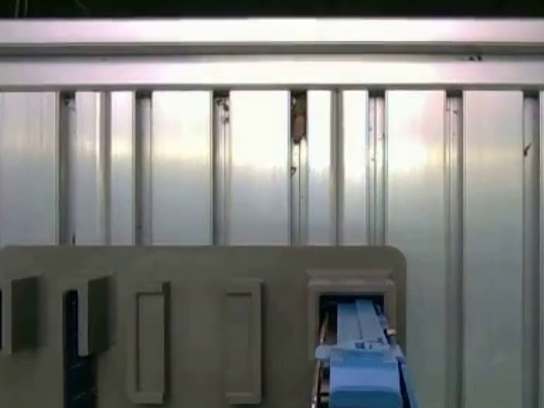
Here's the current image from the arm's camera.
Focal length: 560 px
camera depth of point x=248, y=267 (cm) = 28.2
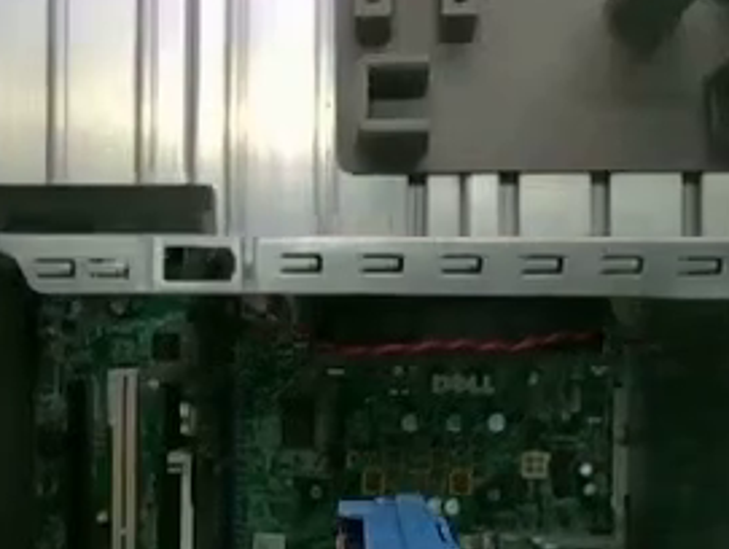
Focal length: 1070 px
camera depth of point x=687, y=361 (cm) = 37.0
